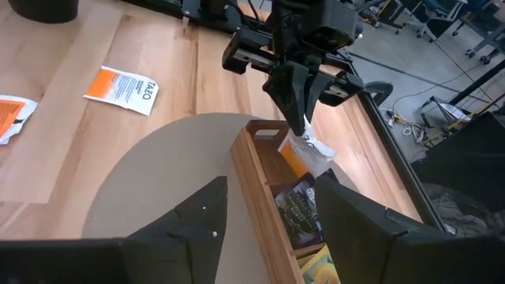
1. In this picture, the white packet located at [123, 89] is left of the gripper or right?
left
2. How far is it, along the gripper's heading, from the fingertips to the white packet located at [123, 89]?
approximately 25.5 cm
